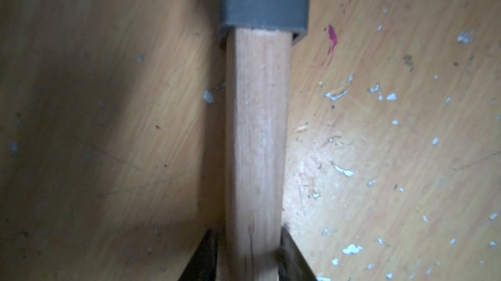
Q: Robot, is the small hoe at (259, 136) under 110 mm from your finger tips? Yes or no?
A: Yes
